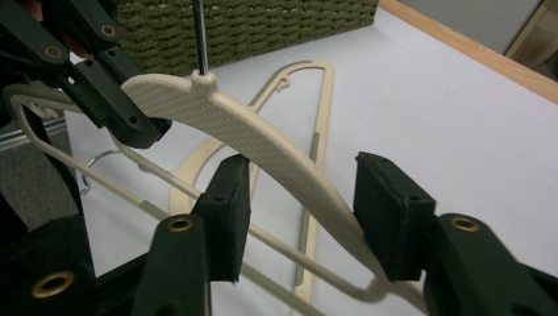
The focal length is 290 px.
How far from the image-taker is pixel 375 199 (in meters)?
0.087

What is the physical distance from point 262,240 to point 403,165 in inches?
6.12

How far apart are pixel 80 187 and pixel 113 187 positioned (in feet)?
0.097

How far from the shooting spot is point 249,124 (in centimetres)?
8.6

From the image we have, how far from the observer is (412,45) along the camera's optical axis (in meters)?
0.415

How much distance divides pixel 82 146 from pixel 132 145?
20.8cm

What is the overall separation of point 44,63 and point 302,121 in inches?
9.27

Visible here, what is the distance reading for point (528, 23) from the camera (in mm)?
1124

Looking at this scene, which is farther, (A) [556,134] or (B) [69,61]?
(A) [556,134]

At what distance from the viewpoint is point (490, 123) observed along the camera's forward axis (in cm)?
31.3

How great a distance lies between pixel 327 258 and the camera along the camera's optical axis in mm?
211

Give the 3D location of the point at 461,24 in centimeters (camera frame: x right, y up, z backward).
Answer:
(82.2, 60.0, -127.5)

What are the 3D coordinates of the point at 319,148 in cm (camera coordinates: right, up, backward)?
(3.9, 0.9, -27.5)

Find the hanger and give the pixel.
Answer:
(263,140)

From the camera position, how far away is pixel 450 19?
1296mm

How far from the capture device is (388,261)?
80 mm

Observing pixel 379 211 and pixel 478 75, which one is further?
pixel 478 75

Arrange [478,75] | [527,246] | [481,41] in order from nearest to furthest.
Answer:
[527,246] < [478,75] < [481,41]
